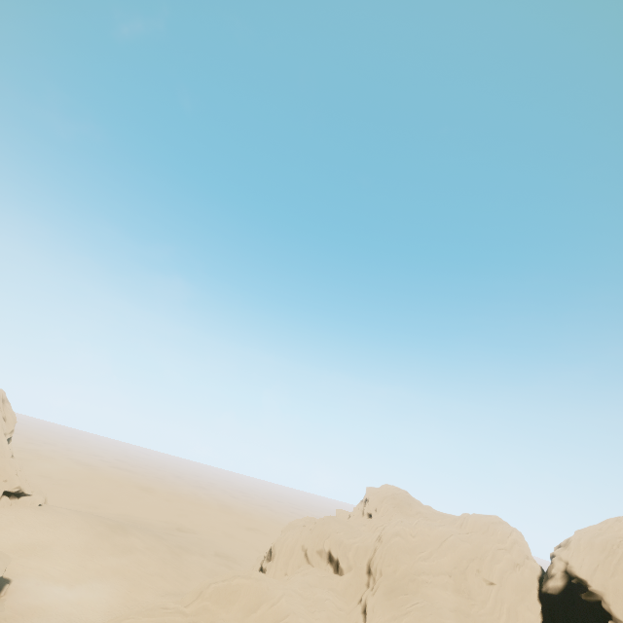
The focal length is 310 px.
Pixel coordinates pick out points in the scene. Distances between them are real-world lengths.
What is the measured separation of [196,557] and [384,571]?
5486 centimetres

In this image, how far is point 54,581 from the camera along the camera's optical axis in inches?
1741

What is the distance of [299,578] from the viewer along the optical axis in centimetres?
4072

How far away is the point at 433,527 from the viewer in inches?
1827

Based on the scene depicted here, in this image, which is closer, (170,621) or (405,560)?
(170,621)

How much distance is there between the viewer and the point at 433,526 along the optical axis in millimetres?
46531

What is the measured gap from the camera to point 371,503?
57719 millimetres

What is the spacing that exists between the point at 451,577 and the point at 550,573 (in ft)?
38.8

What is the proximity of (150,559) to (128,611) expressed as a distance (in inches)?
1498

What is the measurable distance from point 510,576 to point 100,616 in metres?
55.1

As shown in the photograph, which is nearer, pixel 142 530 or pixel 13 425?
pixel 13 425

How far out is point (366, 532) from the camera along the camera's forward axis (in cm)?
4816

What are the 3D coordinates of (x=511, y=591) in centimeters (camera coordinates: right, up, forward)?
(2507, -3507, 3903)

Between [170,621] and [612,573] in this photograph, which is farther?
[612,573]

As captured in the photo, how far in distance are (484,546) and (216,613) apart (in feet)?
119

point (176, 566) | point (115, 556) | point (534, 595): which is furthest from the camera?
point (176, 566)

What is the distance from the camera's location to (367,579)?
1634 inches

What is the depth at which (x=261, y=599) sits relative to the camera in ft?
108

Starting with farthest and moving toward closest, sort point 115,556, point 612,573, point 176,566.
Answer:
point 176,566, point 115,556, point 612,573

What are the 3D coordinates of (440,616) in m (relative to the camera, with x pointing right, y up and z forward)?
(14.30, -33.83, 34.53)

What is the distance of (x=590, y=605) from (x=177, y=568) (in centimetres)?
6671

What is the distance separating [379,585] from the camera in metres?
38.3

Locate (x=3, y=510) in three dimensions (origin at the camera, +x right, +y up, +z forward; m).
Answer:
(-53.13, -34.33, 53.72)
